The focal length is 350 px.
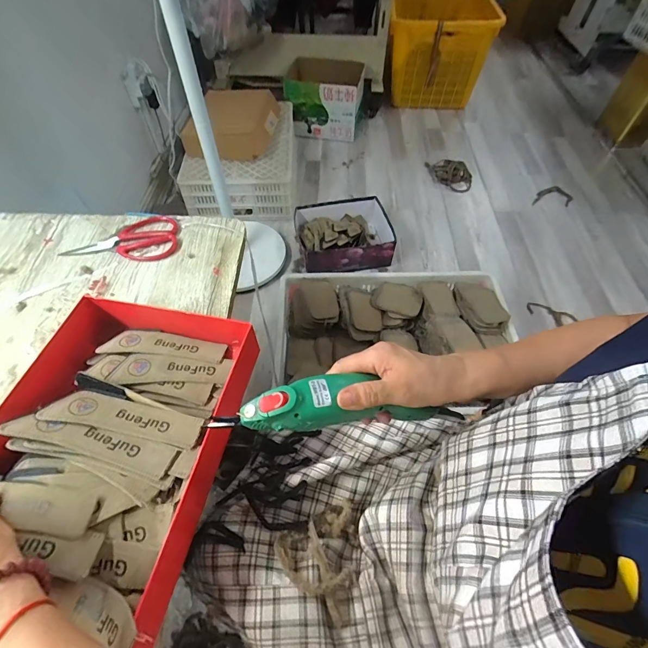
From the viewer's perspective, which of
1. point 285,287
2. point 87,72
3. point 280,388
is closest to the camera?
point 280,388

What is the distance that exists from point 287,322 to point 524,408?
77.5 cm

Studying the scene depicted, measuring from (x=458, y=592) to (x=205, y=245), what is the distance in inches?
22.48

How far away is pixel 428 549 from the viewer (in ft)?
1.163

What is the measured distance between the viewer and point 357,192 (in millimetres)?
1617

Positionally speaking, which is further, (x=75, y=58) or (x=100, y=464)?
(x=75, y=58)

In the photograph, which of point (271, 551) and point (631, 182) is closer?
point (271, 551)

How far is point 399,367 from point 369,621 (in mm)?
244

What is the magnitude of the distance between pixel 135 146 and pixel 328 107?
0.903 meters

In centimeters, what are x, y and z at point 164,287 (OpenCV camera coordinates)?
(-25.1, -5.8, 55.9)

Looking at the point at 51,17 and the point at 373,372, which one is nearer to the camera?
the point at 373,372

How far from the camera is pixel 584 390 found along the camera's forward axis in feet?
0.812

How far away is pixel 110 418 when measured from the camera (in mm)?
377

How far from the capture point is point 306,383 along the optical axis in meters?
0.309

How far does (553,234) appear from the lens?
56.37 inches

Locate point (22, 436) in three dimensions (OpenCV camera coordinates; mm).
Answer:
(-290, 108, 340)

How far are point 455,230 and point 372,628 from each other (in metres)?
1.339

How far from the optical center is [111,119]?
4.715 feet

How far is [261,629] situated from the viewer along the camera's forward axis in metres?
0.320

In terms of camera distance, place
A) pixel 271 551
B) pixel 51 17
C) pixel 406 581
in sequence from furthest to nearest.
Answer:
1. pixel 51 17
2. pixel 271 551
3. pixel 406 581

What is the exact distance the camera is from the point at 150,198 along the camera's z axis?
1.550m

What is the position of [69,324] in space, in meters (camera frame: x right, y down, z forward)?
(-0.332, 0.000, 0.463)

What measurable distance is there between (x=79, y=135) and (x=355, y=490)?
1725 mm
